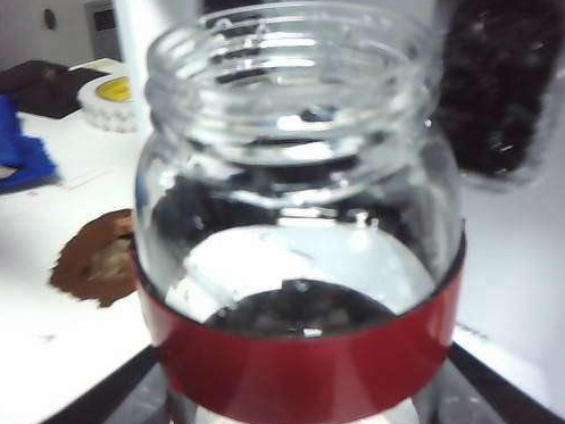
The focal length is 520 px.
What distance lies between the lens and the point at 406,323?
7.2 centimetres

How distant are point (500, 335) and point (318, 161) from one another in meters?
0.208

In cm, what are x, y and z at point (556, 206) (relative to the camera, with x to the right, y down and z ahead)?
(10.1, -0.2, 18.9)

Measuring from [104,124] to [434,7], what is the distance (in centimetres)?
43.1

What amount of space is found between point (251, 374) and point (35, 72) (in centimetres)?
62.6

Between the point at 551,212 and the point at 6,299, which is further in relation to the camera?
the point at 6,299

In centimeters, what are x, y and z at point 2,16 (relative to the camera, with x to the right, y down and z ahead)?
(-84.8, -59.3, 159.2)

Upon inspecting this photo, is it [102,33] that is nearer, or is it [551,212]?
[551,212]

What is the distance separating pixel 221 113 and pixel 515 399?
0.195ft

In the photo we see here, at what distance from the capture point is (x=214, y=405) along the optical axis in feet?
0.262

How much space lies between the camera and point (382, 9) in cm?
17.8

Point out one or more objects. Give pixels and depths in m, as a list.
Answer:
- baffle (497, 81): 0.145 m

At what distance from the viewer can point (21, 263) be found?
345 mm

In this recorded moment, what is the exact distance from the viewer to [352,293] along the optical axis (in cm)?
7.0

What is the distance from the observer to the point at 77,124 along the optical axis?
21.04 inches

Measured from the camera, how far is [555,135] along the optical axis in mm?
148

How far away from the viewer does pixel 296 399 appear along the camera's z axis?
2.89 inches

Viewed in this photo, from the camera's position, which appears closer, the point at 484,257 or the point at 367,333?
the point at 367,333
